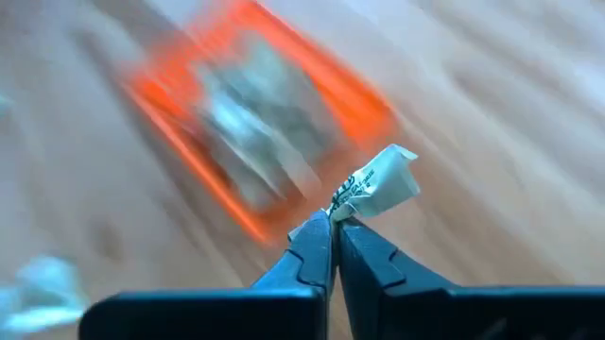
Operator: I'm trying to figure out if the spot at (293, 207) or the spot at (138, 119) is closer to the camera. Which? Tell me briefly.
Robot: The spot at (293, 207), it seems.
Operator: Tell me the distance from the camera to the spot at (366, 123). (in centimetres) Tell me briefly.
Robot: Approximately 24 centimeters.
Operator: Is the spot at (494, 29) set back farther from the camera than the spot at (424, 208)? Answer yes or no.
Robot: yes
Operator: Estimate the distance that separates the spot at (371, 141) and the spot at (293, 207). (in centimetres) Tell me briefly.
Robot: I get 8 centimeters.
